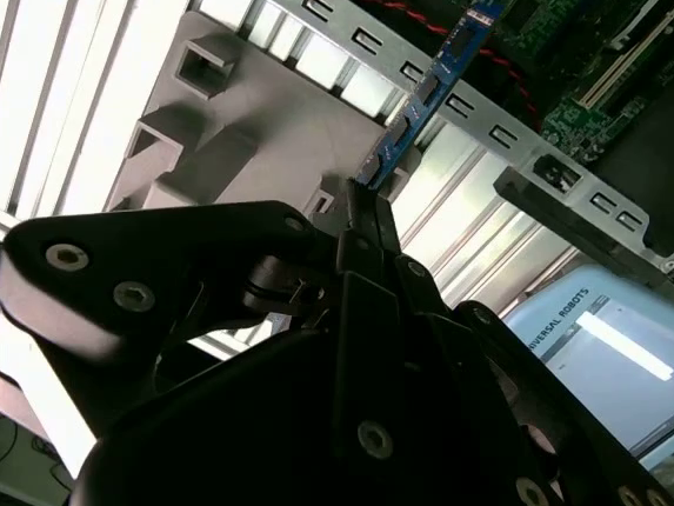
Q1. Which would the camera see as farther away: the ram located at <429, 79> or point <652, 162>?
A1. point <652, 162>

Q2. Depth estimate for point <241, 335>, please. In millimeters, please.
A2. 479 mm

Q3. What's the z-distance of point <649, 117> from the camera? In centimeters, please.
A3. 31.3 cm

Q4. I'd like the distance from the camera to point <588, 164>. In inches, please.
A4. 13.6 in

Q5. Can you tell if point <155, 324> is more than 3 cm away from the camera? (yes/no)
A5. yes

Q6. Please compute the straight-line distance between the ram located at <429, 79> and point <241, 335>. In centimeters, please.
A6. 37.9 cm

